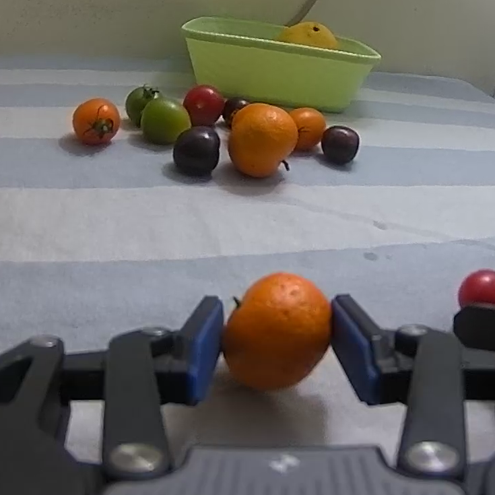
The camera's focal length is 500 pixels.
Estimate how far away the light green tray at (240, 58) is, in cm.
42.1
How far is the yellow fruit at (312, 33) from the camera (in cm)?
51.0
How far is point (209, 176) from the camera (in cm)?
28.2
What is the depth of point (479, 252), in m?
0.263
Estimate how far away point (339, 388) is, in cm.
16.6
